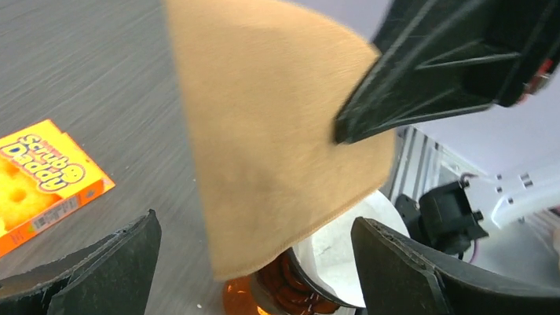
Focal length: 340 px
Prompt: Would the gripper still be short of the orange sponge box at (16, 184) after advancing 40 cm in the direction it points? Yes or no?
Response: no

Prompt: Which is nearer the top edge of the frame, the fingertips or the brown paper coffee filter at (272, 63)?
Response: the brown paper coffee filter at (272, 63)

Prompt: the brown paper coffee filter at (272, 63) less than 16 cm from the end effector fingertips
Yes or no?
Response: yes

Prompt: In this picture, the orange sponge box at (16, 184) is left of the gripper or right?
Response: left

